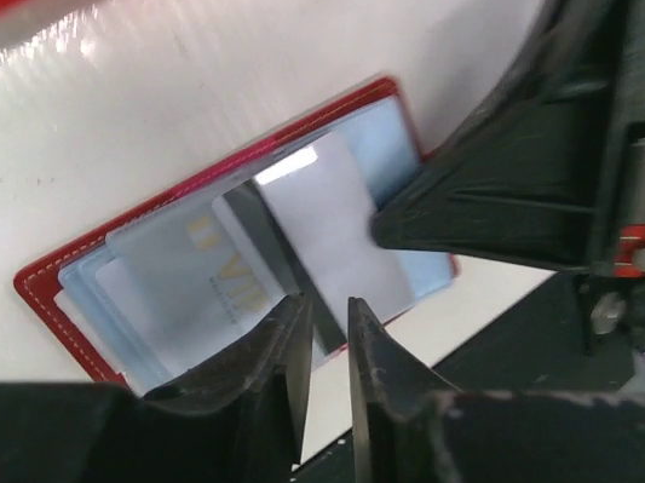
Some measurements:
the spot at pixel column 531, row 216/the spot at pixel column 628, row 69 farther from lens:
spot at pixel column 531, row 216
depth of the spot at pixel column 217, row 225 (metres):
0.174
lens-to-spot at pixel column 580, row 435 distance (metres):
0.028
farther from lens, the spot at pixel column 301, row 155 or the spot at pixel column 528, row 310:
spot at pixel column 528, row 310
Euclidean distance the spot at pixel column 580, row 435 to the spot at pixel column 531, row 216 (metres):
0.146
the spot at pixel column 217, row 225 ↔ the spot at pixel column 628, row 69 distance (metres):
0.140
